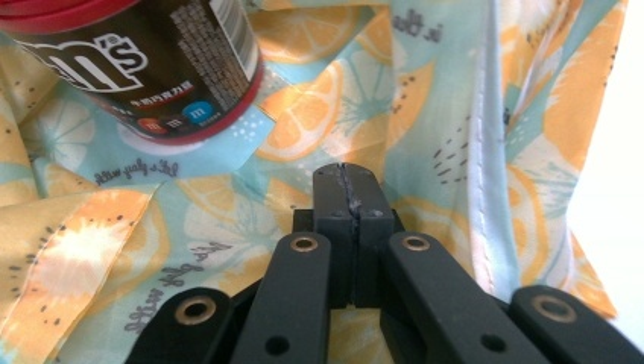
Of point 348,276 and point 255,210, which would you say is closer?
point 348,276

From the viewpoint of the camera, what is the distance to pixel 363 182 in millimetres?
92

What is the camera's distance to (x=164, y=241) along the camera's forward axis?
4.06 inches

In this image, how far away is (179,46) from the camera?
0.092m

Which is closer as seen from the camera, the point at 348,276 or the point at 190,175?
the point at 348,276

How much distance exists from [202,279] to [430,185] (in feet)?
0.222

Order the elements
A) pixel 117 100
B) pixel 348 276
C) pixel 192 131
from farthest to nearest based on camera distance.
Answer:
pixel 192 131 > pixel 117 100 > pixel 348 276

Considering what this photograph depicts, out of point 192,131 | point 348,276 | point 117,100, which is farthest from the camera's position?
point 192,131

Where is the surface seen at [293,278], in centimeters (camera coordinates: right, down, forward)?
(-0.5, 1.8, 6.1)

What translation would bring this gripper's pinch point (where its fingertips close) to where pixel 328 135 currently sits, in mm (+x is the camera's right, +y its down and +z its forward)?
(-6, -24, 11)

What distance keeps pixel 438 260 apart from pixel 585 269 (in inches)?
2.04

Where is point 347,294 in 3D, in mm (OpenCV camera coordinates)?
(6, 28, 82)

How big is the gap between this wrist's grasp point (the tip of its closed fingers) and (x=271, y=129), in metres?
0.041

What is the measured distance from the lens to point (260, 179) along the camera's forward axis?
0.112 meters

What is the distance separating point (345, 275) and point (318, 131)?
0.205 ft

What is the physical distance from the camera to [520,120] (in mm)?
100

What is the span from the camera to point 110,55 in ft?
0.277

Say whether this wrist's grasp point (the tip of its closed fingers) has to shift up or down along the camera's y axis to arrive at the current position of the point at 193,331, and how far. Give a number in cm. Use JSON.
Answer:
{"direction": "down", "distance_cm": 1.7}

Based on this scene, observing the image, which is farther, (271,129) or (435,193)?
(271,129)

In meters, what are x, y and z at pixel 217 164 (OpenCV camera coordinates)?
(-0.039, -0.006, 0.125)

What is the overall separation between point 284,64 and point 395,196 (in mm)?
76

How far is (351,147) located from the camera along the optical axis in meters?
0.115

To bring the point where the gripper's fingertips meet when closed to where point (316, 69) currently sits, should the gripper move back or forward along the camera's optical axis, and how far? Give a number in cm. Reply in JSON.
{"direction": "forward", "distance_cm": 2.3}

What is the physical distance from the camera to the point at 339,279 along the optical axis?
0.261 feet

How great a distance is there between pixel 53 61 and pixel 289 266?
0.083 metres

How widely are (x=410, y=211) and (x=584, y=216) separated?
57mm

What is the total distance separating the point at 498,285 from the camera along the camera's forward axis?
7.2 centimetres
